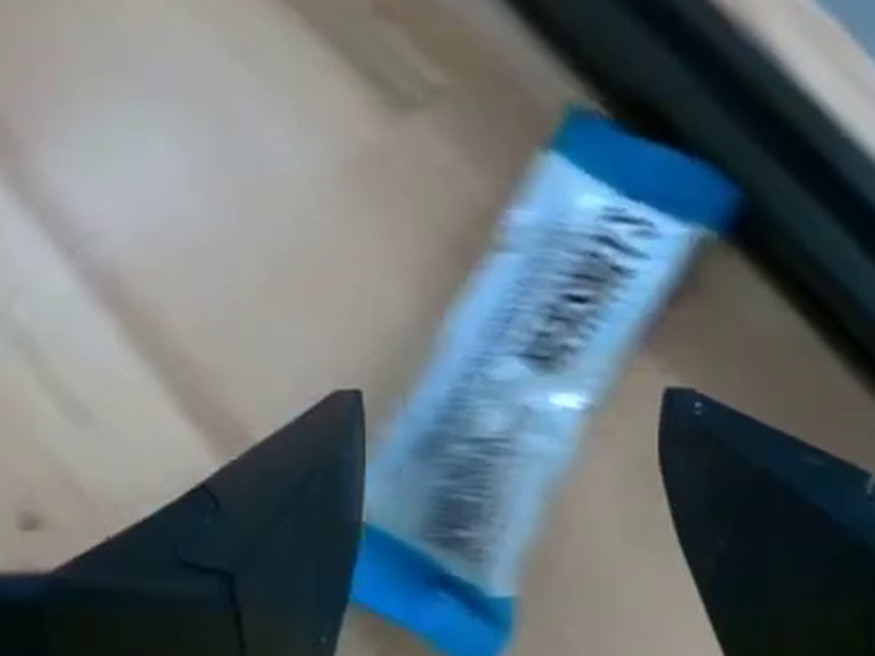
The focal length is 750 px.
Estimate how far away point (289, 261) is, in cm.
13.8
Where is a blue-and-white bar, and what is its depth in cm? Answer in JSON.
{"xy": [535, 396], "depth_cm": 11.8}
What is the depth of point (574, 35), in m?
0.13
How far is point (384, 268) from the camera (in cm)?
13.7
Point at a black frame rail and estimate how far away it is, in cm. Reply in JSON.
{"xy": [782, 248], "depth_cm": 12.6}
